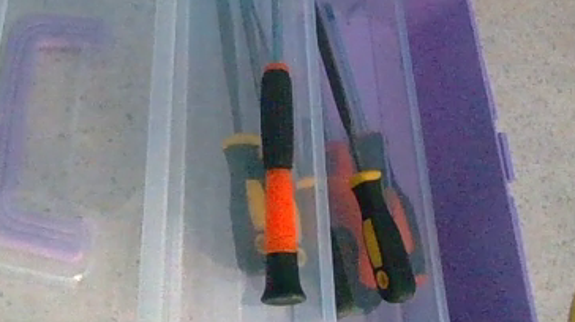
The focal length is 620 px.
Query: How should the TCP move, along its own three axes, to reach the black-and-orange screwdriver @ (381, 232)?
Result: 5.2 centimetres to the right, 12.1 centimetres down, 15.4 centimetres forward
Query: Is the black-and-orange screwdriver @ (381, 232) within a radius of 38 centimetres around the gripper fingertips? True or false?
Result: true
